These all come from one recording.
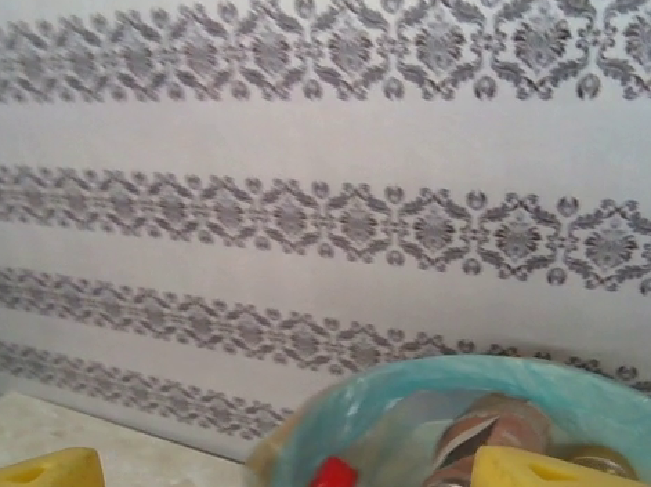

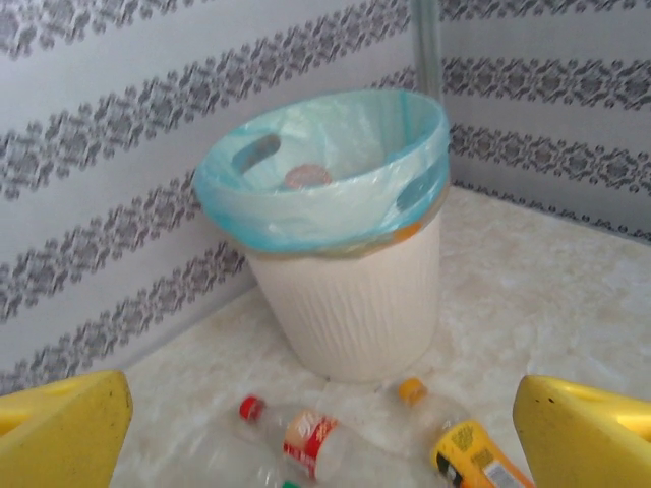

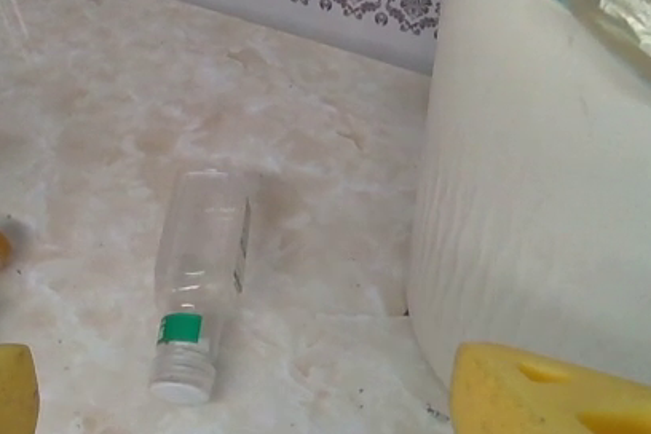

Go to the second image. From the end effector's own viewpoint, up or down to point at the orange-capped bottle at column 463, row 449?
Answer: down
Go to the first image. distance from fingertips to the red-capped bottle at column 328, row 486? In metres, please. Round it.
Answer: 0.22
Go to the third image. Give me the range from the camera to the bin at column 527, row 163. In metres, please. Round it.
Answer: 0.23
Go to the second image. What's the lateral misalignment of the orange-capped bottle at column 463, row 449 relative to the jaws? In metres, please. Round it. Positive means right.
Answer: 0.13
